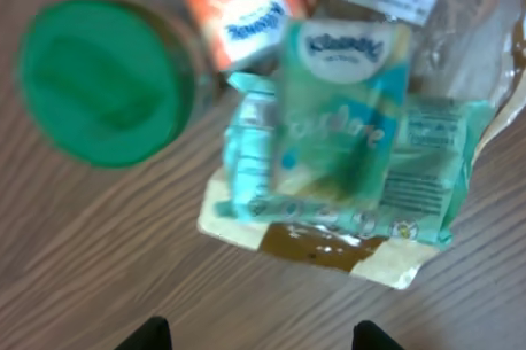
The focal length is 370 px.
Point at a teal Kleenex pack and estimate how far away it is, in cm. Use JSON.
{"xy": [338, 111], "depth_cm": 15.0}
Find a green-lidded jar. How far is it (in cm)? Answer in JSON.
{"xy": [105, 82], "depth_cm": 14.5}
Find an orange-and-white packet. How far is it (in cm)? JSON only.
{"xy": [246, 20], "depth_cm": 17.8}
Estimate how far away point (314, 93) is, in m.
0.15
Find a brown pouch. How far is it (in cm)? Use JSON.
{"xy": [308, 245], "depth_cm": 25.1}
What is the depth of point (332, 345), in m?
0.30
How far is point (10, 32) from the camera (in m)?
0.22
